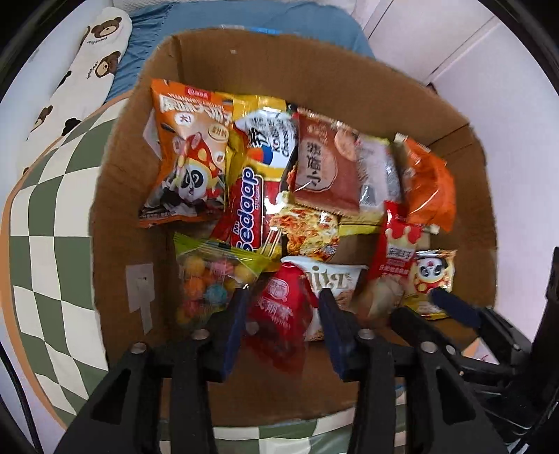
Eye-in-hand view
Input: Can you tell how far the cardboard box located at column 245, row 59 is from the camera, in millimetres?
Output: 127
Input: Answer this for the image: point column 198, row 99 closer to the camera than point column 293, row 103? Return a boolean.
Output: True
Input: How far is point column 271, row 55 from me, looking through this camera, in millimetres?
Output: 124
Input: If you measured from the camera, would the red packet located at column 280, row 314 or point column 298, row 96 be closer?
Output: red packet located at column 280, row 314
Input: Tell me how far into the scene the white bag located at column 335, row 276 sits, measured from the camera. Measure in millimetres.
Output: 172
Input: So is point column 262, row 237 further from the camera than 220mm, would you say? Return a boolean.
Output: False
